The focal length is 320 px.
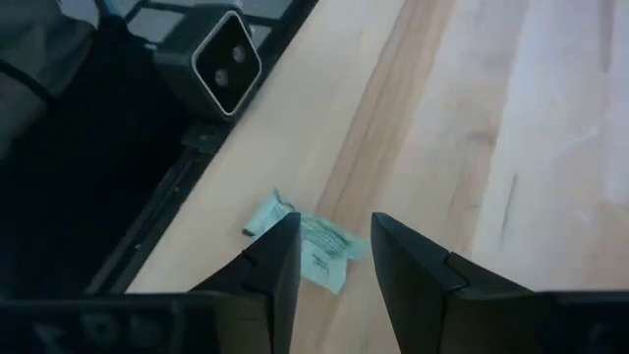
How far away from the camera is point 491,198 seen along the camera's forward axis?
0.506 ft

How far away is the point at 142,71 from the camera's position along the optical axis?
0.813ft

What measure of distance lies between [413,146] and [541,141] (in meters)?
0.064

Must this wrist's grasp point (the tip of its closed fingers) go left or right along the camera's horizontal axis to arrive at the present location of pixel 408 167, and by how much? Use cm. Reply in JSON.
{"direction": "right", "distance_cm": 4.0}

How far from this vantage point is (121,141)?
214mm

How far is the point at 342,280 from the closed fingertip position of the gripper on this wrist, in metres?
0.047

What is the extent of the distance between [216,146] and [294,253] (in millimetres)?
126

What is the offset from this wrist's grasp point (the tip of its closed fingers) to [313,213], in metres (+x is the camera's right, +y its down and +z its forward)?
(-0.010, 0.001, 0.056)

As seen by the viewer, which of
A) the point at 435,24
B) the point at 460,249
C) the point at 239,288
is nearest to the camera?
the point at 239,288

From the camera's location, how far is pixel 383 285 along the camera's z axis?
0.094 metres

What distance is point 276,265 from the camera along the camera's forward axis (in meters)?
0.069

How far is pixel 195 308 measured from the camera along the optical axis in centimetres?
3.6

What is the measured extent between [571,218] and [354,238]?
0.098m

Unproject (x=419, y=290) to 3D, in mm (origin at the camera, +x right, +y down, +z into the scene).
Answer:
(24, 26, 71)

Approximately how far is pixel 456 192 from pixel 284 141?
98 millimetres

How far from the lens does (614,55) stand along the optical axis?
0.184 meters

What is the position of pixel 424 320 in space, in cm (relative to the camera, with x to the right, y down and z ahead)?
(2.4, 3.1, 6.9)

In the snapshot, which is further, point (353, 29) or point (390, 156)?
point (353, 29)

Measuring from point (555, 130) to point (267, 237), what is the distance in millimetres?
166

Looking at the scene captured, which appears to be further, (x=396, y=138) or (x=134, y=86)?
(x=134, y=86)

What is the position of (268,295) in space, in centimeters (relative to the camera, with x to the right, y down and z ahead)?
(-0.8, 2.2, 6.0)

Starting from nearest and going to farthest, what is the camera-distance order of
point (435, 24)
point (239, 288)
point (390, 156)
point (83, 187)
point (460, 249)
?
1. point (239, 288)
2. point (460, 249)
3. point (390, 156)
4. point (83, 187)
5. point (435, 24)

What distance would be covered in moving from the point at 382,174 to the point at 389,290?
89 mm

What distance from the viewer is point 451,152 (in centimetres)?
17.0

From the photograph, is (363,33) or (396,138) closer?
(396,138)

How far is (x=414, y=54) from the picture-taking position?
0.211 meters

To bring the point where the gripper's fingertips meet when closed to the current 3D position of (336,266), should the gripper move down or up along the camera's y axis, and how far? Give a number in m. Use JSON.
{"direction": "down", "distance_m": 0.023}
